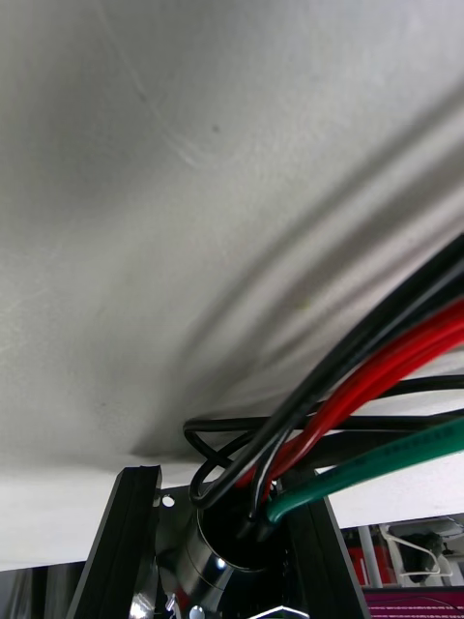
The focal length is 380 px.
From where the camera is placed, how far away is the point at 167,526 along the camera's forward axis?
96mm

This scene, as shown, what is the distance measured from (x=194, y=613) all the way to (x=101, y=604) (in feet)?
0.102

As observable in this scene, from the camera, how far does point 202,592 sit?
0.279ft

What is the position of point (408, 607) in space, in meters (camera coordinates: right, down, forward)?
(0.518, 0.866, 1.082)

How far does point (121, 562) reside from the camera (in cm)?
7.2

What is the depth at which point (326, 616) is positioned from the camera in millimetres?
63

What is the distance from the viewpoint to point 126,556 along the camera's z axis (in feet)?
0.240

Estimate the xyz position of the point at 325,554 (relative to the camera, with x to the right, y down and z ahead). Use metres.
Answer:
(0.019, 0.048, 0.074)

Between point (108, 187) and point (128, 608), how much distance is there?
0.069 m

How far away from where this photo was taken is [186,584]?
0.087m

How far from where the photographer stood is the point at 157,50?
32 millimetres

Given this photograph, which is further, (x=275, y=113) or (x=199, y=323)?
(x=199, y=323)

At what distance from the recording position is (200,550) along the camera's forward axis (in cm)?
8.6

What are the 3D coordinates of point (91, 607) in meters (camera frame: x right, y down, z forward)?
(-0.024, 0.052, 0.064)

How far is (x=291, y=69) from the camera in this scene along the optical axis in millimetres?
33

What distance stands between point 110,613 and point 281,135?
78 mm

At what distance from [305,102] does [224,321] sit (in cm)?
3.3
